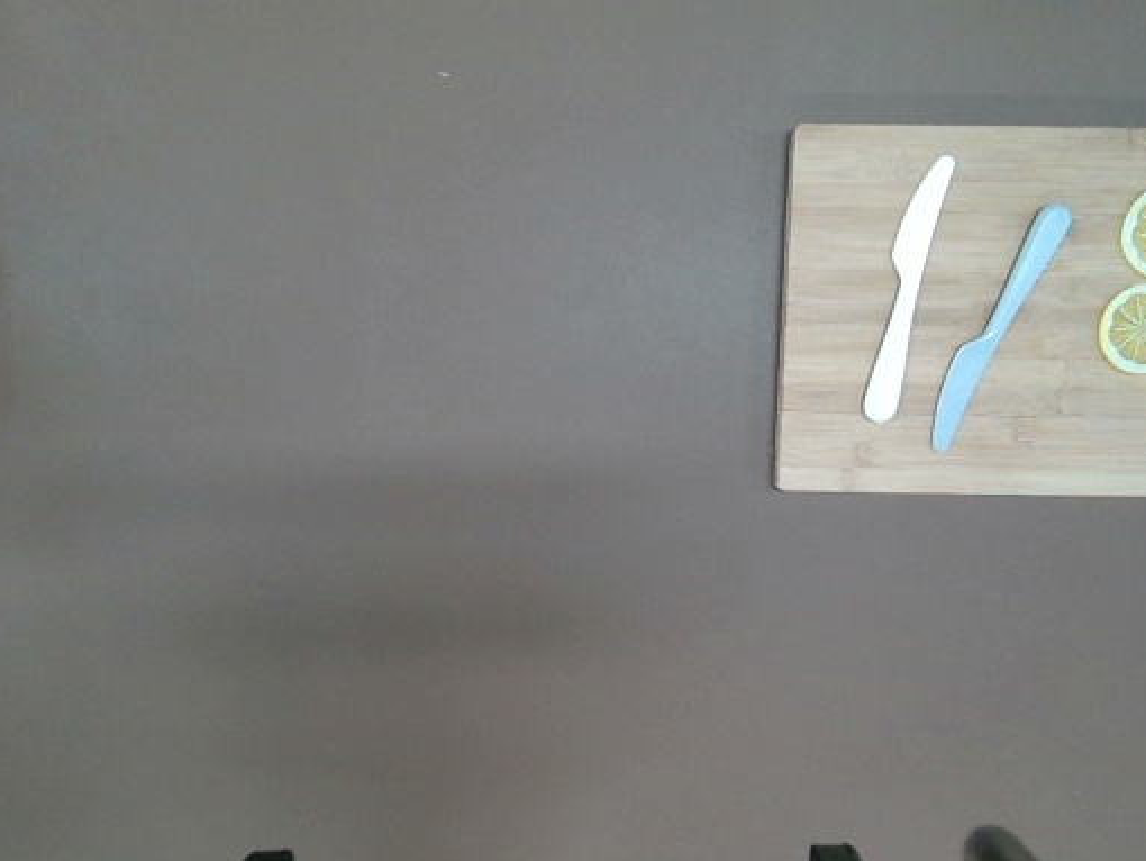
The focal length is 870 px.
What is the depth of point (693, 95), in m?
0.56
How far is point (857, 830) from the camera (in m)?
0.66
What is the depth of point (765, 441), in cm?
60.6
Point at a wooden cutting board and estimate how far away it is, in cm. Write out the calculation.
Pixel: (1057, 421)
Edges: (1037, 494), (1042, 130)
Apparent size = sqrt((1042 - 1037)^2 + (494 - 130)^2) = 364 px
Actual size: about 23.7 cm
Distance from the camera = focal length * actual size / apparent size = 870 * 23.7 / 364 = 56.6 cm
